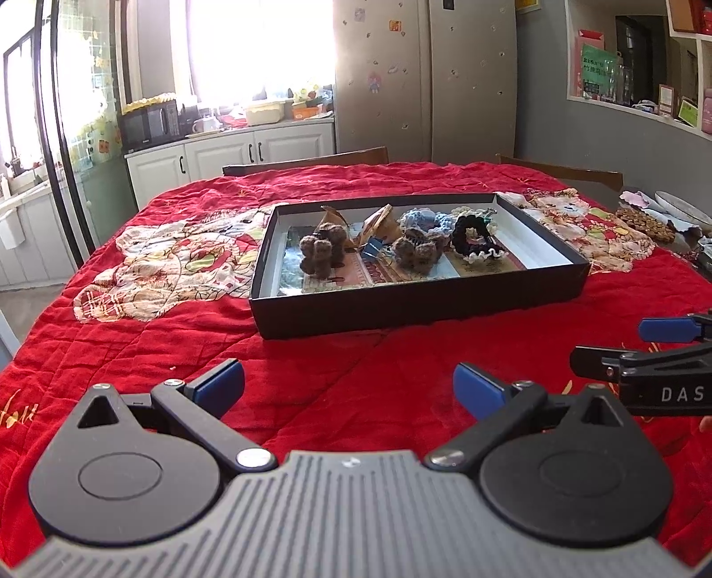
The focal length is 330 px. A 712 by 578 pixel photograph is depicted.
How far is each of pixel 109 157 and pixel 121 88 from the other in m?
0.528

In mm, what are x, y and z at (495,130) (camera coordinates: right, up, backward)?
(715, 763, -1418)

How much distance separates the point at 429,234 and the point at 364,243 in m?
0.074

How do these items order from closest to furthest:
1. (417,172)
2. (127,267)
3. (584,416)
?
(584,416)
(127,267)
(417,172)

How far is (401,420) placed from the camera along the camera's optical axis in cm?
19.3

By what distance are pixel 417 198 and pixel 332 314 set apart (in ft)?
0.826

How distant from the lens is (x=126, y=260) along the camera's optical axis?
15.65 inches

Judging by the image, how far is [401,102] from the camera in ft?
4.421

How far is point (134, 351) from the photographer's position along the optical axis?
0.250 metres

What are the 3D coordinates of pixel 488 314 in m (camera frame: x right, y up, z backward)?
(0.120, -0.028, -0.274)

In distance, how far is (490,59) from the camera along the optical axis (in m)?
1.227

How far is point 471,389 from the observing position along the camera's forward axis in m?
0.118

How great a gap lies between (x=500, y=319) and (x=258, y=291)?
21.1cm

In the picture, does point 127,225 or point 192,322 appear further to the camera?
point 127,225

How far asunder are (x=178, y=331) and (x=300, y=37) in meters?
2.259

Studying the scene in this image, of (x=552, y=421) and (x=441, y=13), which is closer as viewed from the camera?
(x=552, y=421)

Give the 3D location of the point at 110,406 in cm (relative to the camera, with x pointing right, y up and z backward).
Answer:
(-6.9, -3.5, -7.0)

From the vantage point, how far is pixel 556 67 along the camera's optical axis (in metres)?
1.047

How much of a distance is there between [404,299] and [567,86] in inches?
57.55

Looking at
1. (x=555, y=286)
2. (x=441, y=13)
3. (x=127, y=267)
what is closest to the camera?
(x=555, y=286)

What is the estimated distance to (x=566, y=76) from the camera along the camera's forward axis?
1.005 meters

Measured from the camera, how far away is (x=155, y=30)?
1.499m

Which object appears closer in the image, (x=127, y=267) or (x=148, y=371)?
(x=148, y=371)
